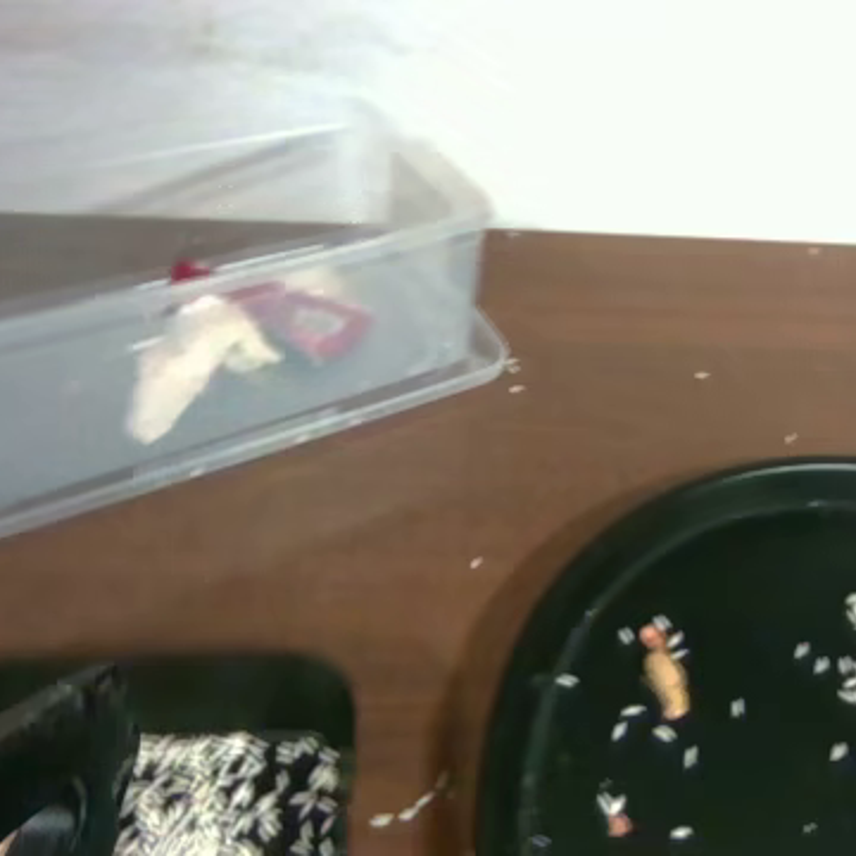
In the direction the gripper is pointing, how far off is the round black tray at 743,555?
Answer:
8.9 inches from the fingertips.
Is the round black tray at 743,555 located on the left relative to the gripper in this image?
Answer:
Nope
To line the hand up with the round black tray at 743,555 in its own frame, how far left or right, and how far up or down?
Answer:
It's 4.2 inches right and 5.4 inches down in the gripper's frame.
